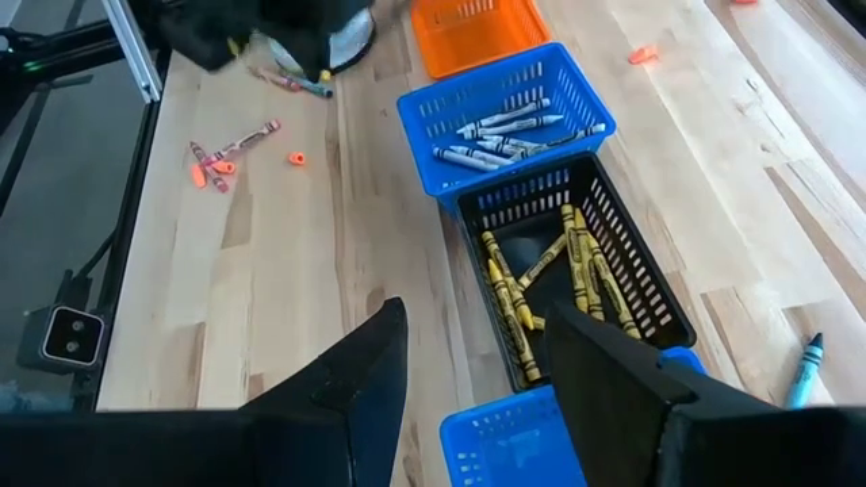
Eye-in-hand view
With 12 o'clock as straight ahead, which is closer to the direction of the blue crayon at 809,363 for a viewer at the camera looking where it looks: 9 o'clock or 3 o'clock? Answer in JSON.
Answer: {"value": "3 o'clock"}
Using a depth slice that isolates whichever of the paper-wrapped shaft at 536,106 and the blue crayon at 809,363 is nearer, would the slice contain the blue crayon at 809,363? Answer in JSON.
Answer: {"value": "yes"}
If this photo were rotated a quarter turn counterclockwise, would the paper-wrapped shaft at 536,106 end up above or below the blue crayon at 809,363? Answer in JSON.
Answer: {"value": "below"}
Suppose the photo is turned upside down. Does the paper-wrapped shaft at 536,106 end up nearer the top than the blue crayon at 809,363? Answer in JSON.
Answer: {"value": "no"}
